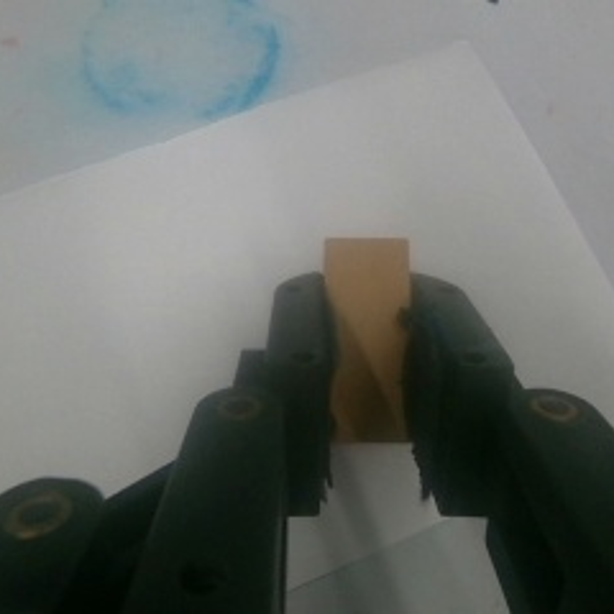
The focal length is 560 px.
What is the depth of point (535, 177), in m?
0.127
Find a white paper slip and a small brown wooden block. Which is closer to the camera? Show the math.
White paper slip: at (65, 308), depth ~ 11.8 cm
Small brown wooden block: at (367, 262), depth ~ 9.5 cm
Compare the depths: 9.5 < 11.8
Answer: small brown wooden block
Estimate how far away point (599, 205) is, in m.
0.126
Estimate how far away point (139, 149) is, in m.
0.128
